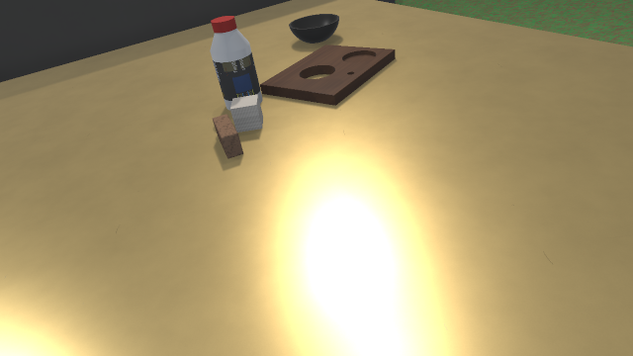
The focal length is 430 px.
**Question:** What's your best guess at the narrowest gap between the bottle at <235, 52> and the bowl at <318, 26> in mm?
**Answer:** 196

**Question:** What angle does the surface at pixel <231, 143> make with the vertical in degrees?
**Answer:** 0

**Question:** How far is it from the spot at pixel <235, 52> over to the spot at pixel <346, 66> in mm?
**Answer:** 165

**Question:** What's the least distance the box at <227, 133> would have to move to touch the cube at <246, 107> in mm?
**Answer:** 5

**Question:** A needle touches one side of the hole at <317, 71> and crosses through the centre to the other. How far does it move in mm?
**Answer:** 53

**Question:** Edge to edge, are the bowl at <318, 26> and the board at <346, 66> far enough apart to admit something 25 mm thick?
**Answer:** Yep

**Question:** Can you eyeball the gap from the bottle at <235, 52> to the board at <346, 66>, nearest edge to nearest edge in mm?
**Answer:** 7

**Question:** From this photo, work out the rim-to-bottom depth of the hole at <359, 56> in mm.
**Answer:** 7

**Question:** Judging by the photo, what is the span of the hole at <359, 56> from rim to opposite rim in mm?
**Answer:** 52

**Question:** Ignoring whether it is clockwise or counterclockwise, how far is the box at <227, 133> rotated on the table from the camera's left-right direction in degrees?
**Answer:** 68

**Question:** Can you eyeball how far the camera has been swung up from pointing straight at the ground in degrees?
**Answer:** 56

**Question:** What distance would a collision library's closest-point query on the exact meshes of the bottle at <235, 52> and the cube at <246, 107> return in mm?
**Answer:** 31

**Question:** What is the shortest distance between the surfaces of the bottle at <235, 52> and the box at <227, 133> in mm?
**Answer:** 64

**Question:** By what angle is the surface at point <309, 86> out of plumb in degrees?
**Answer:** 88

